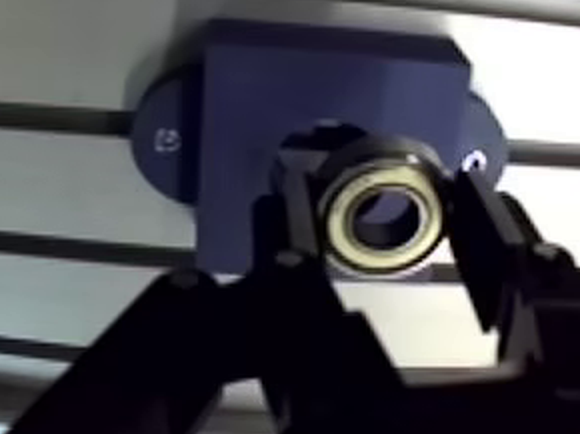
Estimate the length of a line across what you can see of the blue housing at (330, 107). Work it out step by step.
Physical size ≈ 10.4 cm
Edges: (144, 178), (464, 57)
Size in the image = √((464 − 144)² + (178 − 57)²) = 342 px
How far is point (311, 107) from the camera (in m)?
0.213
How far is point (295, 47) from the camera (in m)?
0.208
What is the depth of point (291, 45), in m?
0.210
